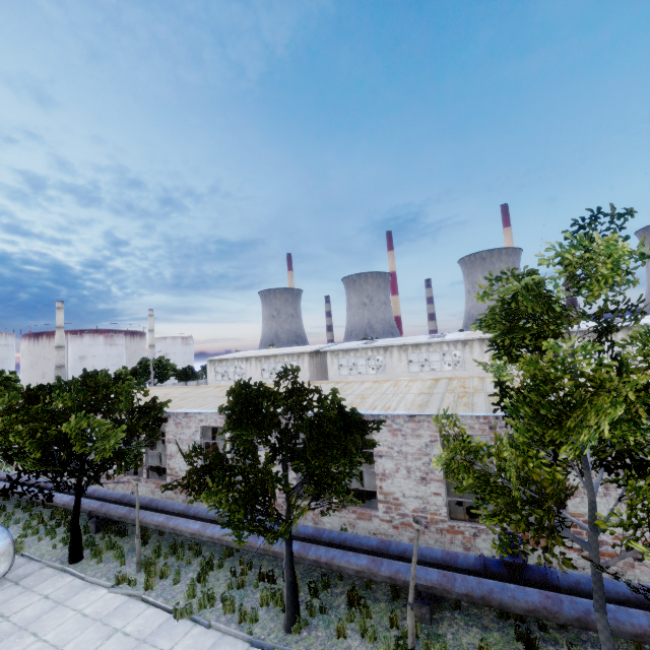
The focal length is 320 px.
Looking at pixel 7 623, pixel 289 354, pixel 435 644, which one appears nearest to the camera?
pixel 435 644

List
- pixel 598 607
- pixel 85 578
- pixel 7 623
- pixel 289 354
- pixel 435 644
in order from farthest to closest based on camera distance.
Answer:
pixel 289 354 → pixel 85 578 → pixel 7 623 → pixel 435 644 → pixel 598 607

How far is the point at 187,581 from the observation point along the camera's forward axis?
11336 mm

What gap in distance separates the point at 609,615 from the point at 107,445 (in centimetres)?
1502

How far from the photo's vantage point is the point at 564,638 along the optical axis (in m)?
8.15

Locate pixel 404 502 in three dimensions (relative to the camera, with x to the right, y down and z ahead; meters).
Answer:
(3.06, 6.80, 12.47)

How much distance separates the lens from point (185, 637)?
9016 millimetres

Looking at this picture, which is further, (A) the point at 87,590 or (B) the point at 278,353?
(B) the point at 278,353

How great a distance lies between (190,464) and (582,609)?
10595mm

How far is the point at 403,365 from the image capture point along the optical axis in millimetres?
34750

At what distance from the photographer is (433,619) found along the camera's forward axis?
29.6 feet

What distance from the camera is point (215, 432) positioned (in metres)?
31.2

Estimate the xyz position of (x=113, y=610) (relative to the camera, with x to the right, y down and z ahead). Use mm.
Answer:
(-6653, 8982, 10211)

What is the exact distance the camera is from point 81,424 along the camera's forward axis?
11297 millimetres

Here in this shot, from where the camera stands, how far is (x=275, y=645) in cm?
839

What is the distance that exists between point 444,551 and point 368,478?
9420 mm

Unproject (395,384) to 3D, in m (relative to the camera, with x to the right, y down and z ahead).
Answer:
(3.81, 3.21, 17.55)

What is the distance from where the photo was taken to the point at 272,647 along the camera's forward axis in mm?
8367

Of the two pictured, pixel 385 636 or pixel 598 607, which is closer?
pixel 598 607

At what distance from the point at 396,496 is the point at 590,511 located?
7244 mm

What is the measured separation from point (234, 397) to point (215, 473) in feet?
6.44

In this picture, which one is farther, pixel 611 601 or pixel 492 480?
pixel 611 601

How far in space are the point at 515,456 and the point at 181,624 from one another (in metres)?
10.5
